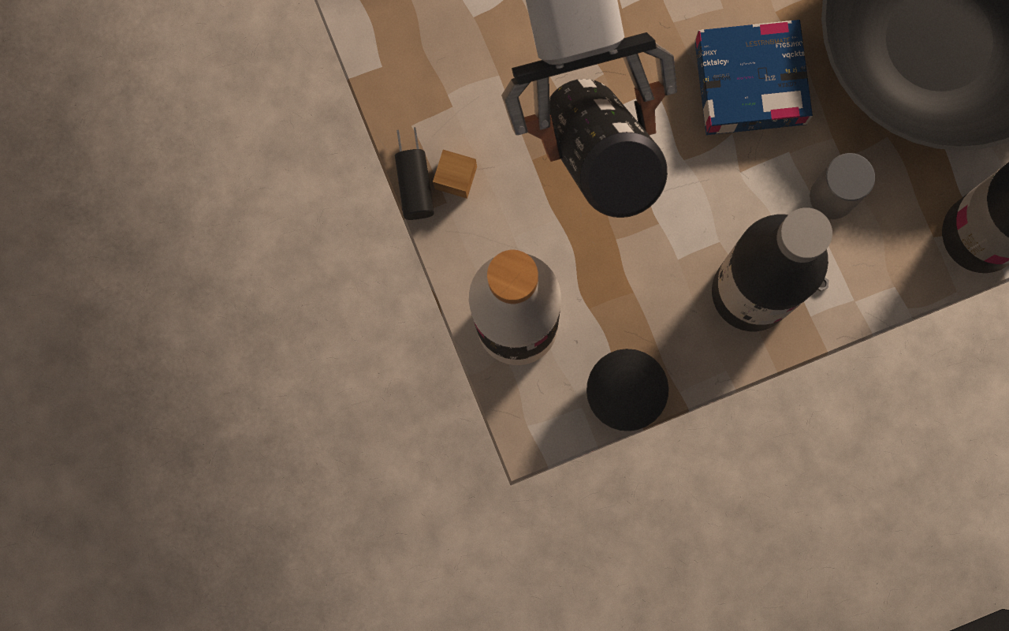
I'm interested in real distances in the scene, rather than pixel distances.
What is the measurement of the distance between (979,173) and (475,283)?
16.18 inches

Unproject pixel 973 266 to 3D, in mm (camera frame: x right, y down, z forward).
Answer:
(341, -36, 1116)

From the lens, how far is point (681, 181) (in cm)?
114.6

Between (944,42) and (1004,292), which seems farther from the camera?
(1004,292)

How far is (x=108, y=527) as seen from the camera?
1972 millimetres

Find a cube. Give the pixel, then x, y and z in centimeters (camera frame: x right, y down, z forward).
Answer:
[455,173], at (-3.6, -10.4, 112.4)

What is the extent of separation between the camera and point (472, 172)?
113.0 centimetres

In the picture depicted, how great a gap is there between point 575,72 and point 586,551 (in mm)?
933

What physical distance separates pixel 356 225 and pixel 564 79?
2.935 feet

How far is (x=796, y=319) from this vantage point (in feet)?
3.708

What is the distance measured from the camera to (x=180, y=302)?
2009 millimetres

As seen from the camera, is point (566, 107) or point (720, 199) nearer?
point (566, 107)

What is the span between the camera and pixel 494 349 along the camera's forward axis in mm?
1059

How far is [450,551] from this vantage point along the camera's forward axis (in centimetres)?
195.9

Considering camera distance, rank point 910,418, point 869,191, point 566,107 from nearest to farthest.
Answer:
point 566,107
point 869,191
point 910,418

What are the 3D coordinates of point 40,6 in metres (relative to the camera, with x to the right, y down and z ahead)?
(-0.624, -0.415, 2.067)

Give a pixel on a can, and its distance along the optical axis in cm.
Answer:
[607, 149], 90.0 cm

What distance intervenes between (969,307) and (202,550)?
103.6cm

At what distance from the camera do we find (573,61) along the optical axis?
3.069ft
